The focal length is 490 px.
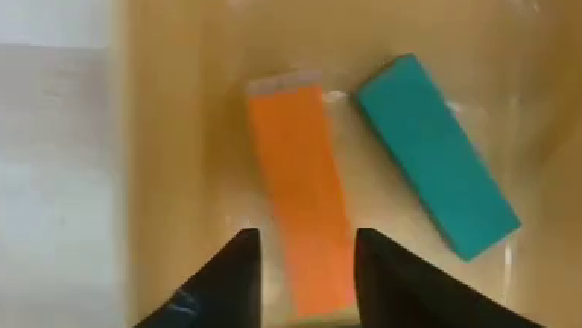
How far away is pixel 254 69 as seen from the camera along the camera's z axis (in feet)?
0.590

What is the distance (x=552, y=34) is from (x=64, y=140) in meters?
0.183

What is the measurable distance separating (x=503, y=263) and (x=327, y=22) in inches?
4.53

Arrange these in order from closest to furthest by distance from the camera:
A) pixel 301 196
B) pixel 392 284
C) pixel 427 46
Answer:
pixel 392 284 < pixel 301 196 < pixel 427 46

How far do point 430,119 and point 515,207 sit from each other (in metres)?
0.054

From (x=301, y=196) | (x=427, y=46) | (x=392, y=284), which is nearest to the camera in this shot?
(x=392, y=284)

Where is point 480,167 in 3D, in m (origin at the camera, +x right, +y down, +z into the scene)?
(0.066, 0.001, 0.174)

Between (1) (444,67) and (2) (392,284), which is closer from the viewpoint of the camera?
(2) (392,284)

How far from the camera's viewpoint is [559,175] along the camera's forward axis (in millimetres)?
181

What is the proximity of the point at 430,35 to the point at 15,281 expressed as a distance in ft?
0.603

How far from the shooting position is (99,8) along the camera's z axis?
17.8cm

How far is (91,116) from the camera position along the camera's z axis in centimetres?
18.2

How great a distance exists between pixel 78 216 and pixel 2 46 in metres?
0.069

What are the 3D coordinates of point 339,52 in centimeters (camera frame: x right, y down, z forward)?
(1.7, -4.1, 18.1)

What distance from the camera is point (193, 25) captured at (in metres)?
0.154

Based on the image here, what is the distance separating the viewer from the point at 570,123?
0.574 feet

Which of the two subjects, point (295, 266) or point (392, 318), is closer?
point (392, 318)

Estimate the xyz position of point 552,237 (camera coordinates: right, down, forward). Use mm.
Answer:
(97, 27, 185)

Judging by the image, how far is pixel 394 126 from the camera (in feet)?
0.561

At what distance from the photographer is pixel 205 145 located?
17.7 centimetres

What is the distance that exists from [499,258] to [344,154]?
7.4 centimetres

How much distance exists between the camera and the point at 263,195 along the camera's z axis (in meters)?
0.185

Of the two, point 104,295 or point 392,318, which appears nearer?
point 392,318
